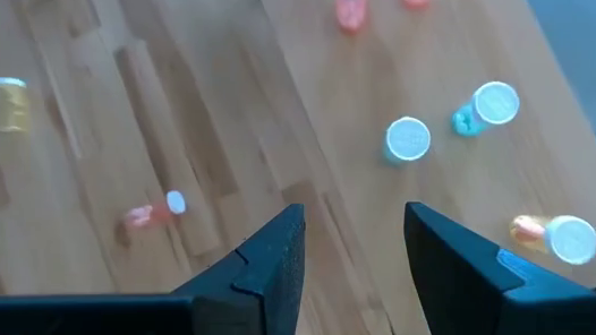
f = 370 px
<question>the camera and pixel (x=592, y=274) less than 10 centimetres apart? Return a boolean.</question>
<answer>false</answer>
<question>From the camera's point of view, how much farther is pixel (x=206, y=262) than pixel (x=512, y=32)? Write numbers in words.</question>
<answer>sixteen centimetres</answer>
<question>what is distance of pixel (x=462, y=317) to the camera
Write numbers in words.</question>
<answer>seven centimetres</answer>
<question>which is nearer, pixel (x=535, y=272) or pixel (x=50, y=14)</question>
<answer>pixel (x=535, y=272)</answer>
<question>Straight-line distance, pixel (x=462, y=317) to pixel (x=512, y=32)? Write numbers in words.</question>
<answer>twenty-eight centimetres</answer>
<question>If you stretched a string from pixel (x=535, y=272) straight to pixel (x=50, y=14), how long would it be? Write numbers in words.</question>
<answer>sixty-one centimetres</answer>
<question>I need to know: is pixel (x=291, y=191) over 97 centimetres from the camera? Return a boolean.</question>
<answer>false</answer>
